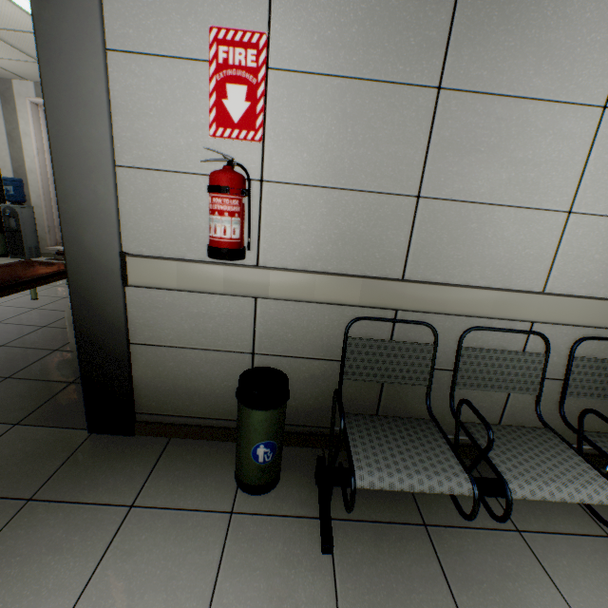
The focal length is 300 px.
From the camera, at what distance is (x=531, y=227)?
5.35 feet

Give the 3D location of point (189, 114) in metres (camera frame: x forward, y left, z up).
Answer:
(1.46, 0.55, 0.91)

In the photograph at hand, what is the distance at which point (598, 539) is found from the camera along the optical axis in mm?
1598

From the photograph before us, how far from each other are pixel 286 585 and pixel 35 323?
3.77m

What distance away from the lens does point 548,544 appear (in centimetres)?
154

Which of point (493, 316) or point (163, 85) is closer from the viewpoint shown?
point (163, 85)

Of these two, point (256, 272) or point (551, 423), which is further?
point (551, 423)

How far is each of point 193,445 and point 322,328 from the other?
1.13 metres

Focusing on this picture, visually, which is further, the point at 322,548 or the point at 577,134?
the point at 577,134

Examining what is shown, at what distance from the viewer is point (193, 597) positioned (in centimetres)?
120

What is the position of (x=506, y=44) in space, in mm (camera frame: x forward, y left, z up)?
(1389, -927, 1187)

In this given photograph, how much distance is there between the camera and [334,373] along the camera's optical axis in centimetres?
188

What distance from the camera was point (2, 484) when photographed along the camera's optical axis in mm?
1576

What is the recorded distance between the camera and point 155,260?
1617 mm

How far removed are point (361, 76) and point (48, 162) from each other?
748 cm

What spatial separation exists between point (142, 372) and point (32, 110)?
7.05m

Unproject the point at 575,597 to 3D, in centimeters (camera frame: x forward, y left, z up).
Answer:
(133, -119, -128)

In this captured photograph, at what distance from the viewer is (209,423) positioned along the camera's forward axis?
1.98 metres

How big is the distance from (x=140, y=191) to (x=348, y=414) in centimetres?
160

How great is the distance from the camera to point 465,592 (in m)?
1.31

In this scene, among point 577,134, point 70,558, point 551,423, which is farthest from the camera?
point 551,423

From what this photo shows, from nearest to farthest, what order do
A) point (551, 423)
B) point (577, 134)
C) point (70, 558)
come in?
point (70, 558) → point (577, 134) → point (551, 423)

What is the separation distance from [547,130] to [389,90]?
812 mm
